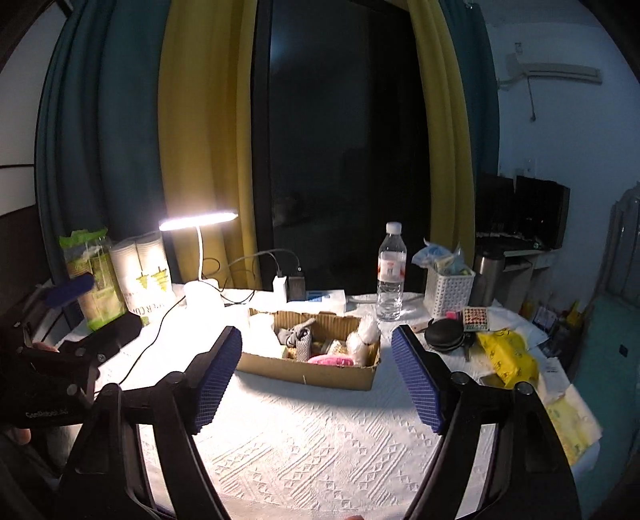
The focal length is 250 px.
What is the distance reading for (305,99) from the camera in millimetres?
838

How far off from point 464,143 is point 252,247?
993 millimetres

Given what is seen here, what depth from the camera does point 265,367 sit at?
1.247 feet

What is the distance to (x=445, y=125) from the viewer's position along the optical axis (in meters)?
0.830

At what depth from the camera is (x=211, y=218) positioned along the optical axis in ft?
1.408

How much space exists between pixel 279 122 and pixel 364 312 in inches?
29.84

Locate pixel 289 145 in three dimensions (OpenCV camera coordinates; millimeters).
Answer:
(-106, -455, 887)

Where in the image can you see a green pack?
(97, 273)

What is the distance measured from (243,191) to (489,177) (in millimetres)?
1473

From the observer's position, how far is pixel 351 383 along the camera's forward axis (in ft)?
1.176

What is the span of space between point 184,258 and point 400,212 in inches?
35.71

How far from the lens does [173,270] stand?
737 mm

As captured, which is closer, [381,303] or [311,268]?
[381,303]

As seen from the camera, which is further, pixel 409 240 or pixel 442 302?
pixel 409 240

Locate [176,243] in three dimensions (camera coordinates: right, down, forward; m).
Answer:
(-0.445, -0.057, 0.697)

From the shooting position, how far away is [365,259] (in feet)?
3.624

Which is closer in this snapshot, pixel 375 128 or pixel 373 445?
pixel 373 445

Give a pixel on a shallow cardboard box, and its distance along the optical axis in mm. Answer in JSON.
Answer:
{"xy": [320, 372], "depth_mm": 355}

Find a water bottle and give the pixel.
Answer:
[390, 272]

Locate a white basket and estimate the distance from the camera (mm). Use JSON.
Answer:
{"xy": [447, 289], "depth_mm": 508}

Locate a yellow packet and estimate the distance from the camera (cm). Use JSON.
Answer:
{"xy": [508, 358], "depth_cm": 31.7}

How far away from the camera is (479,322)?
44.6cm

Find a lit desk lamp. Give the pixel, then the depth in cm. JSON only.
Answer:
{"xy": [198, 220], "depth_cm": 41.2}
